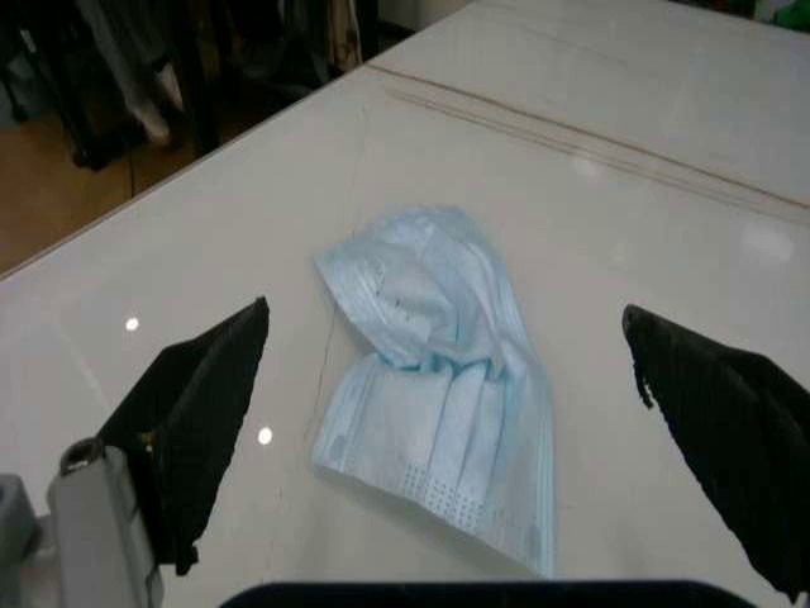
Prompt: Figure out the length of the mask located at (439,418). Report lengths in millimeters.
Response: It's 141 millimeters long.

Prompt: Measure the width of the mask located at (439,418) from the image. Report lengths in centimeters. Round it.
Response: It's about 9 centimeters across.

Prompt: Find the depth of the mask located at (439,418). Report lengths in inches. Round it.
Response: Approximately 7 inches.

